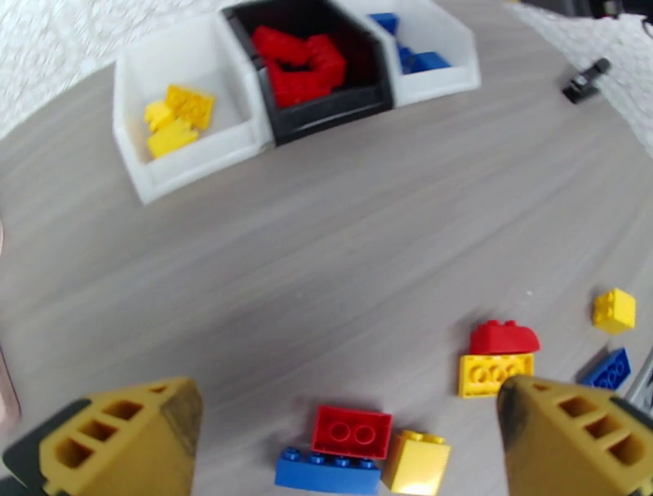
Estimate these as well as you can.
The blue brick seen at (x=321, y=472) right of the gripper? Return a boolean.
False

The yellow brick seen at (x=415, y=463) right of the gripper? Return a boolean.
True

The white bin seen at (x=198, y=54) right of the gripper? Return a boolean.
False

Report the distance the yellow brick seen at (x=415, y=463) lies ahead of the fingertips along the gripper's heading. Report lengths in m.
Still 0.030 m.

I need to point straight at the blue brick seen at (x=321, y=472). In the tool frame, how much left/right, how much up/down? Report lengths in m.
The gripper should go 0.016 m left and 0.118 m down.

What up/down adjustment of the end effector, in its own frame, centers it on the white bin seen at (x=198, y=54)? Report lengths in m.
For the arm to point straight at the white bin seen at (x=198, y=54), its up/down shift in gripper coordinates is 0.122 m up.

